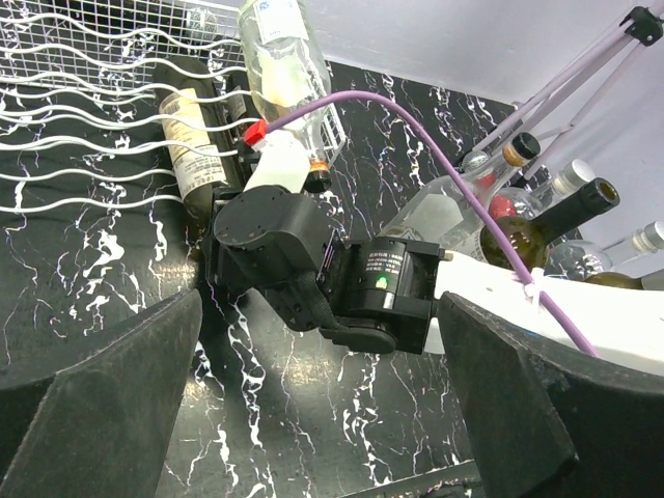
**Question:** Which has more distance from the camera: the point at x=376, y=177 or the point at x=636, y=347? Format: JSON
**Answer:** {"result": "point at x=376, y=177"}

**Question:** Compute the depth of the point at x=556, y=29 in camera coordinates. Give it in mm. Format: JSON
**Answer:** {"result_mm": 828}

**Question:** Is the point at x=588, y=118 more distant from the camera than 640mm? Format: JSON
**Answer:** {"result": true}

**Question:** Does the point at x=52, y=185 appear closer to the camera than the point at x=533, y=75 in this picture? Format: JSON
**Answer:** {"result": true}

